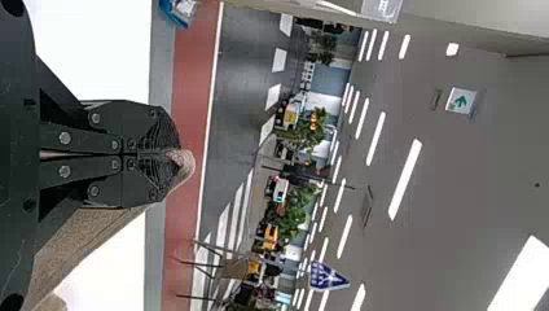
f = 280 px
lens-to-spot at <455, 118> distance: 10.3 ft
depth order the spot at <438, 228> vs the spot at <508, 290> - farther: the spot at <438, 228>
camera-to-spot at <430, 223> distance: 10.4 ft
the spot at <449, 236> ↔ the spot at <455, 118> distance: 4.3 ft
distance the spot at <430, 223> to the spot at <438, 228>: 0.7 ft
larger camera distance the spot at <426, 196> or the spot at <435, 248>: the spot at <426, 196>
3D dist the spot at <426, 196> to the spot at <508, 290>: 5.3 ft
